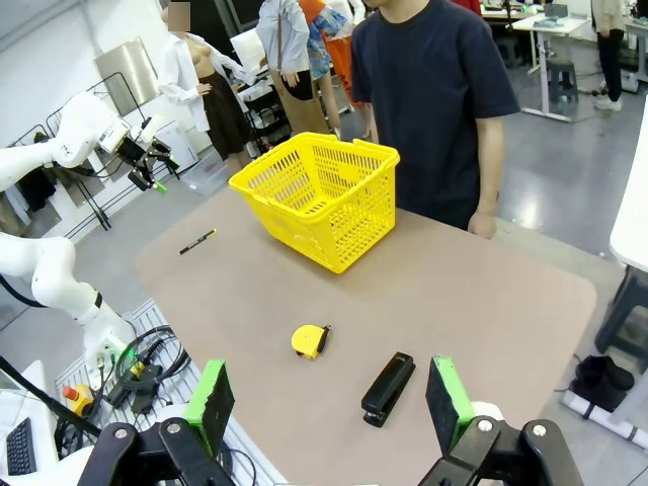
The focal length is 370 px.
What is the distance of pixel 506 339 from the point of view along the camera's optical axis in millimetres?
546

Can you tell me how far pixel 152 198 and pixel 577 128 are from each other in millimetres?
4473

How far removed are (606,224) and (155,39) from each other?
190.45 inches

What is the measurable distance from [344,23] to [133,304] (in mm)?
2638

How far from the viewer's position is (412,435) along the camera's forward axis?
1.584 feet

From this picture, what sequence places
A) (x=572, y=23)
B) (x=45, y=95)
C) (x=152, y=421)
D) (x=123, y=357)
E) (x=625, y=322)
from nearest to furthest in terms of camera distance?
(x=152, y=421)
(x=123, y=357)
(x=625, y=322)
(x=572, y=23)
(x=45, y=95)

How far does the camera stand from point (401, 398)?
53.4 centimetres

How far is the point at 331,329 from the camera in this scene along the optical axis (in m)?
0.680

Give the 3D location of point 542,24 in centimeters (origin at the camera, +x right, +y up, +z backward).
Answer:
(178.1, 184.8, -220.9)

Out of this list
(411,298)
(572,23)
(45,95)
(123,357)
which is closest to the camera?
(411,298)

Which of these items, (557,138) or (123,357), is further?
(557,138)

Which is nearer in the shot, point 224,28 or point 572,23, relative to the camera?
point 572,23

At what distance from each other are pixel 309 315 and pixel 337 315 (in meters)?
0.060

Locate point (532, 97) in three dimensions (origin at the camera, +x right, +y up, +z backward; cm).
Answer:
(219.0, 161.4, -320.3)

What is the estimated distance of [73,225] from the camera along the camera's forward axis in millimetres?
3819

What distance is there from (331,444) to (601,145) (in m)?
3.127

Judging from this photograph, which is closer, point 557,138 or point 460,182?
point 460,182

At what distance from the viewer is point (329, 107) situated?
285.6 centimetres

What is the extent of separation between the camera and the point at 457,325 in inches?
23.65

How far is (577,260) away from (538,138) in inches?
56.61

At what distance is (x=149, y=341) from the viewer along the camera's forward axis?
1.003 meters

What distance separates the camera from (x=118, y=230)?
3.634m

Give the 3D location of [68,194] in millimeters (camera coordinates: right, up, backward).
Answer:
(-3105, 678, -3660)
